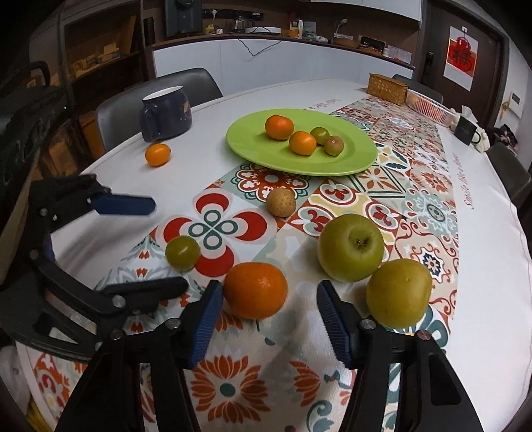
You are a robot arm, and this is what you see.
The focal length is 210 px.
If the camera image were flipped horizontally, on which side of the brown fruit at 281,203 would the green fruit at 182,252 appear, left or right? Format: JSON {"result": "right"}
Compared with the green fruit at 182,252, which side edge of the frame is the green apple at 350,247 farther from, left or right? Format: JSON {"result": "left"}
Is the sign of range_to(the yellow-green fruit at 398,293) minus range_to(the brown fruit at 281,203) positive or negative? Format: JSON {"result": "negative"}
